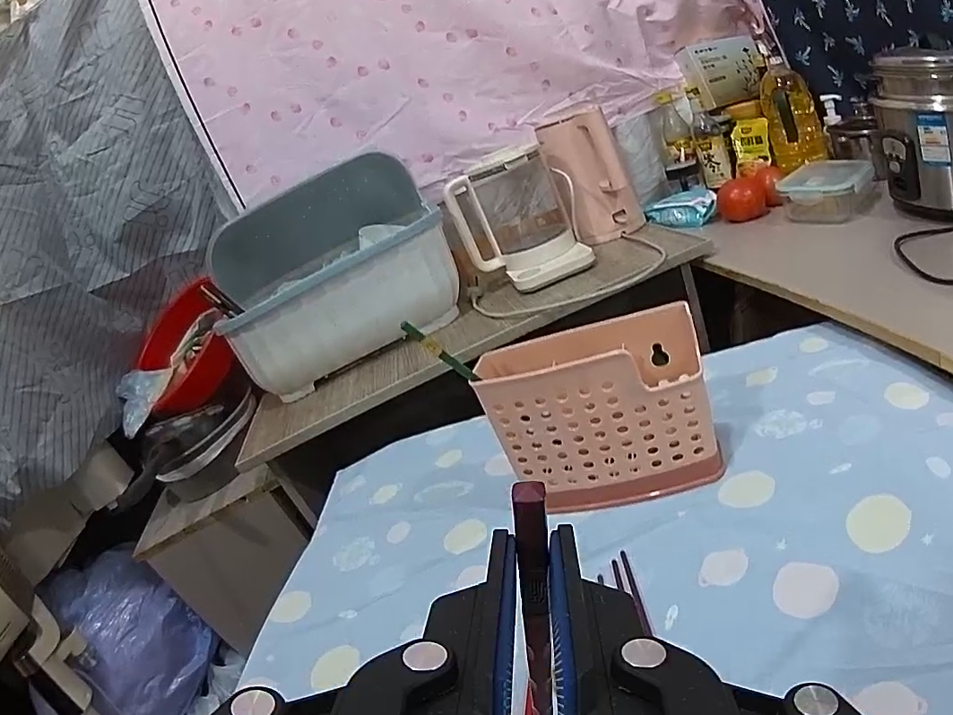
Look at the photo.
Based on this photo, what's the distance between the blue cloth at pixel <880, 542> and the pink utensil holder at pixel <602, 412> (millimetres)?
240mm

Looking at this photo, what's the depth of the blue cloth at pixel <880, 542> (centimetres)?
33.5cm

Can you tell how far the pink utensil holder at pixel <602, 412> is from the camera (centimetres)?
44.2cm

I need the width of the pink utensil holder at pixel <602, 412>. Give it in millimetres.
178mm

